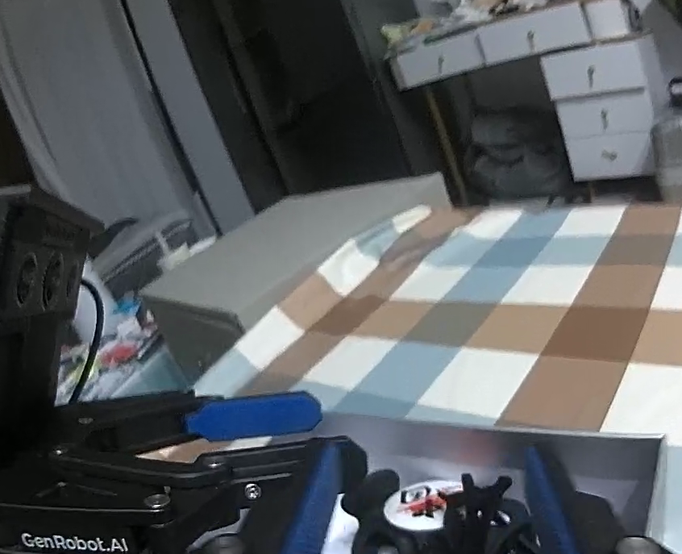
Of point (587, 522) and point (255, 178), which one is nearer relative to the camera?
point (587, 522)

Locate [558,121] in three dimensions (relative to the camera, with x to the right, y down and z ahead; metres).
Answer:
(0.836, -0.640, 1.777)

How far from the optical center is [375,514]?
0.671ft

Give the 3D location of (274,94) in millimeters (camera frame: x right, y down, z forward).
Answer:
(-374, -952, 2483)

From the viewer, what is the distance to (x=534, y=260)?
0.44 m

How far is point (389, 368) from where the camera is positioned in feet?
1.24

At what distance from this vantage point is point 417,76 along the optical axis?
6.017ft

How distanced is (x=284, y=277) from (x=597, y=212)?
347mm

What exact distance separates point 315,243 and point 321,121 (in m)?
1.79

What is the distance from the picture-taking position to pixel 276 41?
2.17m

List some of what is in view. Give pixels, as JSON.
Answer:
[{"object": "shallow grey cardboard box", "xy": [650, 473]}]

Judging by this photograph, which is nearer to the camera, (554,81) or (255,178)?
(554,81)

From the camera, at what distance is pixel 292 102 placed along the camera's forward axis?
2.40 m

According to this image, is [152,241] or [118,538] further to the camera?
[152,241]

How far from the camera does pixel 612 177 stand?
4.951 ft

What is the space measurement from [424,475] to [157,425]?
12.7 cm

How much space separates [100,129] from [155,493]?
352.5cm

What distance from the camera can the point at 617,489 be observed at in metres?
0.16
